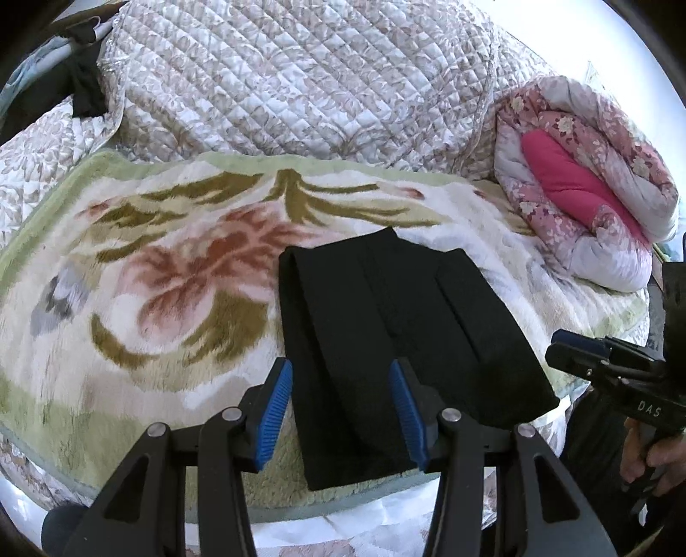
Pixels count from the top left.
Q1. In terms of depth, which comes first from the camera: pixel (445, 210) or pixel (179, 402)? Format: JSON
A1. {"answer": "pixel (179, 402)"}

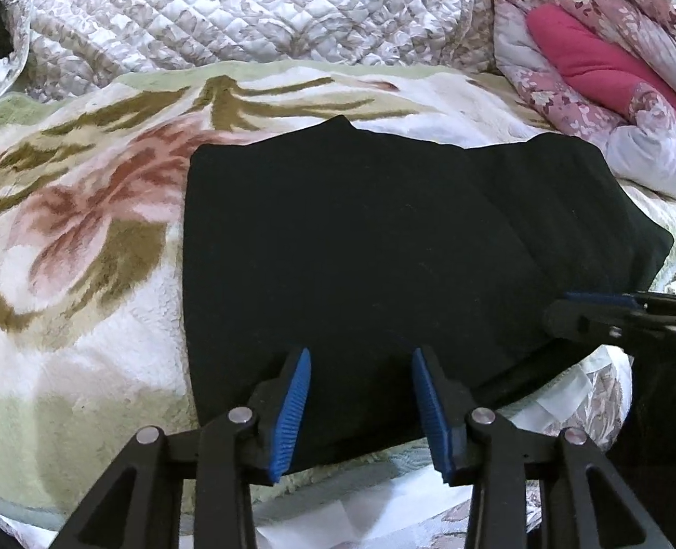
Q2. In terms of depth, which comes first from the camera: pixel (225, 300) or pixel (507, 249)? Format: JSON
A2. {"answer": "pixel (225, 300)"}

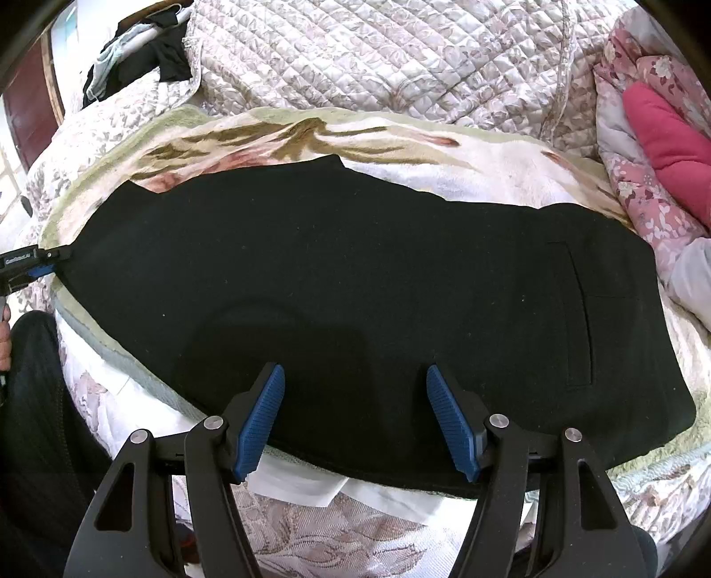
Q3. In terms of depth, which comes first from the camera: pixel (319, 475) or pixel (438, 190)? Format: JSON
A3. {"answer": "pixel (319, 475)"}

